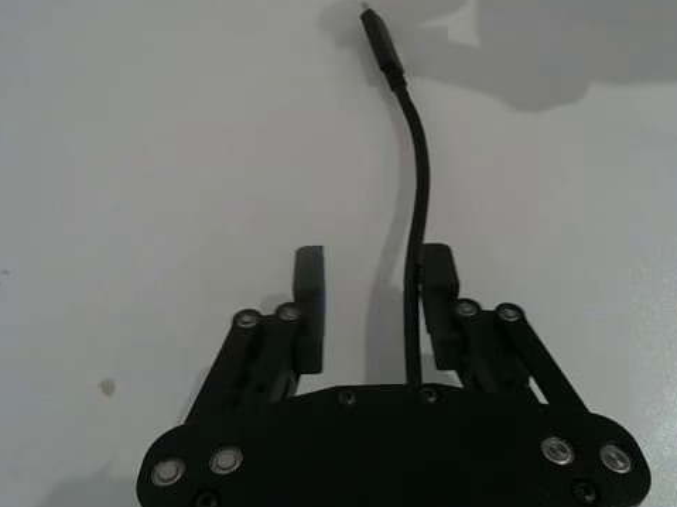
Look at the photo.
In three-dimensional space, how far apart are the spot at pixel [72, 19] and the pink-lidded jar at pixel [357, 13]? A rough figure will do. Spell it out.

not found

